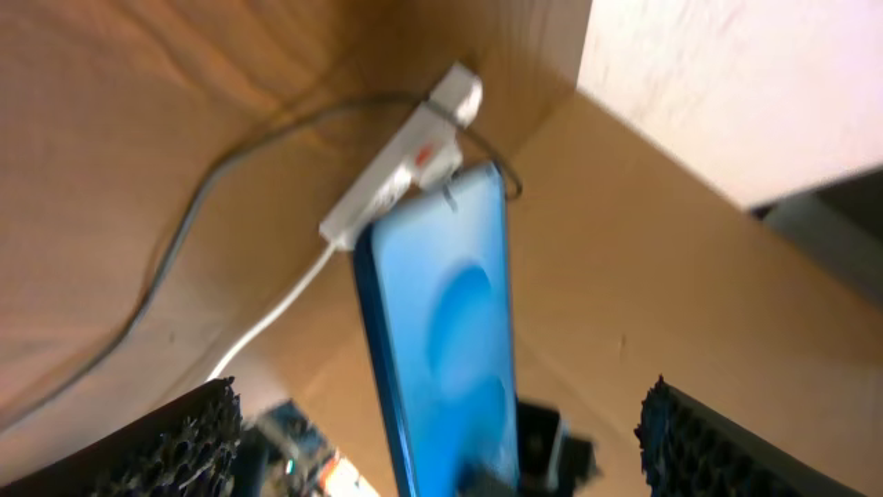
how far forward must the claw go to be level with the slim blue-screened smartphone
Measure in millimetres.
Approximately 36 millimeters
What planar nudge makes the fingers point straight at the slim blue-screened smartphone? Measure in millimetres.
Left by 3 millimeters, up by 16 millimeters
